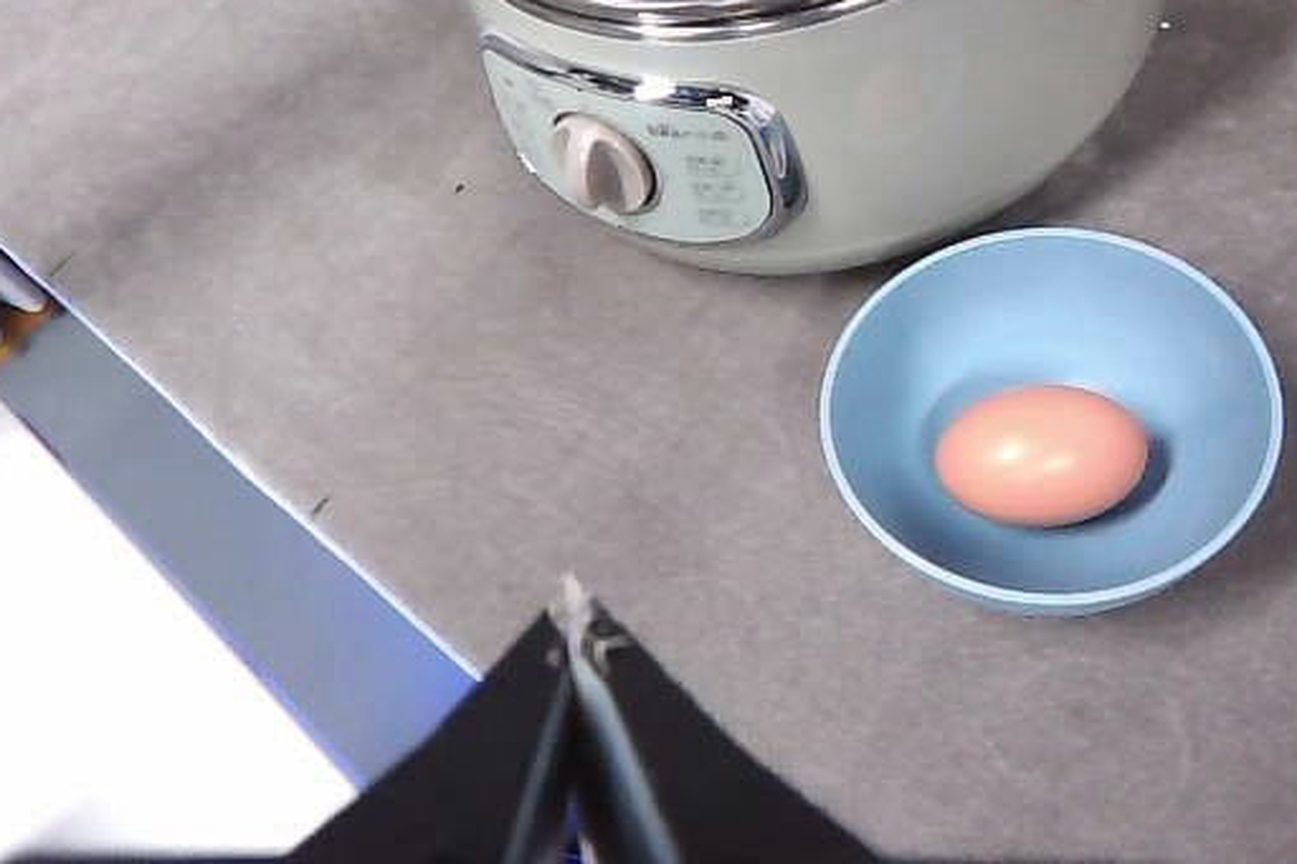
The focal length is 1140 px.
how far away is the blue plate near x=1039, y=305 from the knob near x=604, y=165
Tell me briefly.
approx 0.145 m
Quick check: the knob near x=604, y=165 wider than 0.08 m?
no
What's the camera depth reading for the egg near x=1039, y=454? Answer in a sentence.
It's 0.337 m away.
